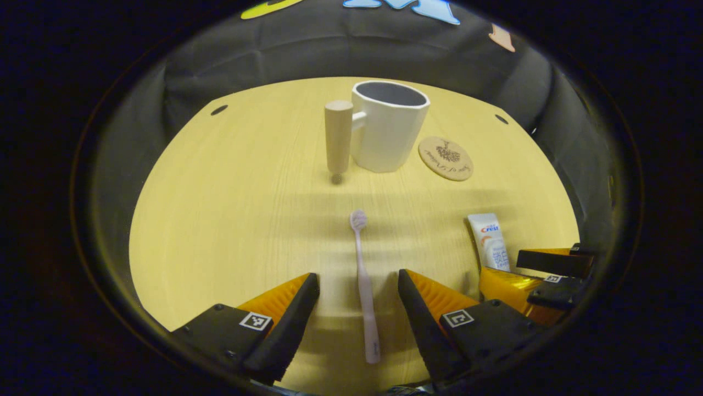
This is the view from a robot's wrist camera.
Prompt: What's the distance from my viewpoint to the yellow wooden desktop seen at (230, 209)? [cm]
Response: The yellow wooden desktop seen at (230, 209) sits about 18.8 centimeters away.

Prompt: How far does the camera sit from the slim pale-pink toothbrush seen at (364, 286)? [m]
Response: 0.151 meters, roughly.

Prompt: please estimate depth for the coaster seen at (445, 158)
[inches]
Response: It's roughly 9.5 inches from the lens.

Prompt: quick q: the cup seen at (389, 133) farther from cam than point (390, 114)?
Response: Yes.

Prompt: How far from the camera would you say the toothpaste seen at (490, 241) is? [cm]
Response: It's roughly 15.5 centimeters from the lens.

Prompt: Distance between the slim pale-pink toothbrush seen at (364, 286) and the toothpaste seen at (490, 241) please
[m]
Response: About 0.158 meters.

